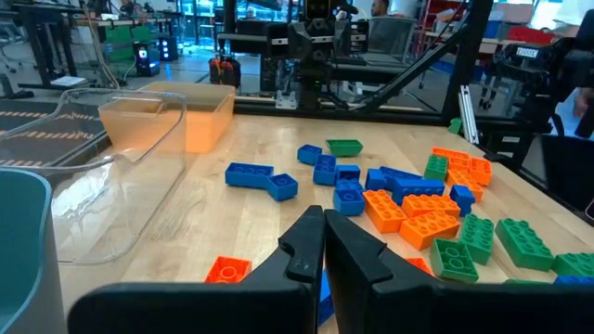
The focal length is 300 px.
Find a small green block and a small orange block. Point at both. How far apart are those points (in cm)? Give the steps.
Small green block: pixel (477, 227), depth ≈ 34.9 cm
Small orange block: pixel (386, 214), depth ≈ 35.7 cm
Gap in the image plane ≈ 10.6 cm
Depth gap = 35.7 - 34.9 = 0.8 cm
Total distance = √(gap in the image plane² + depth gap²) = √(10.6² + 0.8²) = 10.6 cm
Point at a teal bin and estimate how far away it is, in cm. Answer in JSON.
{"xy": [32, 311], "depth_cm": 15.9}
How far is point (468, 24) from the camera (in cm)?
67.9
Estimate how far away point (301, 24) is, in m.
0.522
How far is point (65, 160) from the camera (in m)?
0.418
